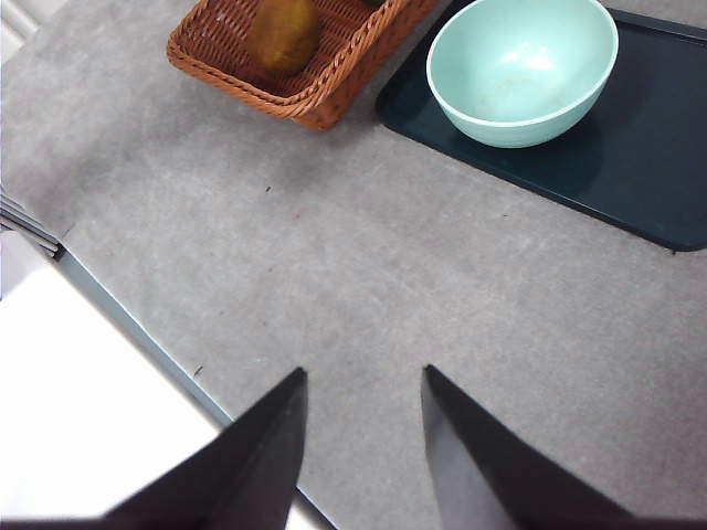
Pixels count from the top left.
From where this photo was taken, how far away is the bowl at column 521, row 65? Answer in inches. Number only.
15.3

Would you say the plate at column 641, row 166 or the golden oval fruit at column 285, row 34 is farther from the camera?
golden oval fruit

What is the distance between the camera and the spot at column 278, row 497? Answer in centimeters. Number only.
9.5

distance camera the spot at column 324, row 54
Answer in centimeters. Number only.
46.8

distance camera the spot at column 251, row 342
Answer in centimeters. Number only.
37.0

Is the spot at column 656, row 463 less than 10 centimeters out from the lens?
no

